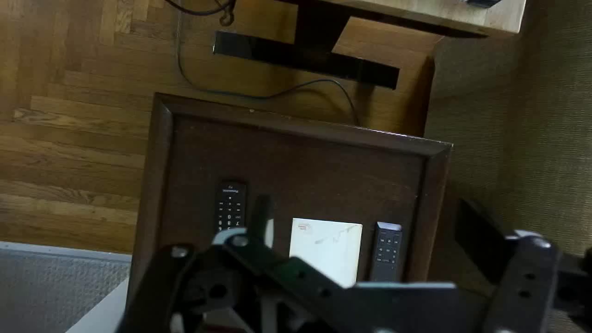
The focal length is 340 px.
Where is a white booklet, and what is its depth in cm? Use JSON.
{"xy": [325, 241], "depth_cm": 60.0}
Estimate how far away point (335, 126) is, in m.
0.571
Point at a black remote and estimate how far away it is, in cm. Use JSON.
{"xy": [231, 192], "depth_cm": 56.9}
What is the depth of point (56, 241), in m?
1.321
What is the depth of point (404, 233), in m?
0.608
